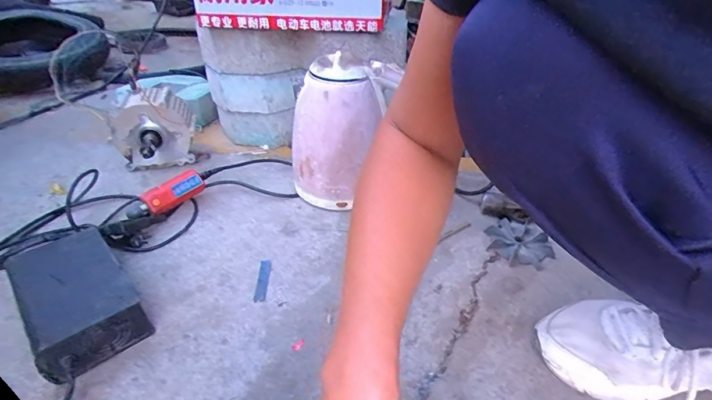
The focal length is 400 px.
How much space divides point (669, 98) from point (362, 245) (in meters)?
0.211

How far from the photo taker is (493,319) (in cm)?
46.9

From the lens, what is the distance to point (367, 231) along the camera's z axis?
1.025 feet

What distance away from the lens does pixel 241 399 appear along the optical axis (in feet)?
1.308

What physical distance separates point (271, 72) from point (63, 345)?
532 mm

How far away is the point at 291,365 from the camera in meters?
0.432

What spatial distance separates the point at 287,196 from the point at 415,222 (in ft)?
1.319

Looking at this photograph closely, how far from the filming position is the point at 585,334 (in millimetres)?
402

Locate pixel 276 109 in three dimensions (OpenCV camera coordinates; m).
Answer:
(-0.153, -0.175, 0.784)

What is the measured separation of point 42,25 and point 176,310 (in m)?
0.964

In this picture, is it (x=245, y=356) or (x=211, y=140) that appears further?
(x=211, y=140)

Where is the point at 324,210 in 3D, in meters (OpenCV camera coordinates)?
(-0.050, 0.017, 0.648)

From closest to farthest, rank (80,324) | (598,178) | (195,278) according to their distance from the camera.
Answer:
(598,178) → (80,324) → (195,278)

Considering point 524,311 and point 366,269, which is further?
point 524,311

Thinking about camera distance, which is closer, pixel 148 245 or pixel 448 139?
pixel 448 139

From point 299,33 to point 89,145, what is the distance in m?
0.493

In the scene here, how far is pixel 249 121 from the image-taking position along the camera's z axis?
31.07 inches

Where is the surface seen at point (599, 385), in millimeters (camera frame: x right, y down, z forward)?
(242, 185, 392)

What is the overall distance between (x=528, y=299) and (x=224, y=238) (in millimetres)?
420

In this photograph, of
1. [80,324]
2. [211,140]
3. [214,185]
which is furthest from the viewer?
[211,140]

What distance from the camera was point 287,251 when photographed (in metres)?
0.573

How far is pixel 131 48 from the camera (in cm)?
124.4

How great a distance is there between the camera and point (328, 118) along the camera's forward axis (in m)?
0.566
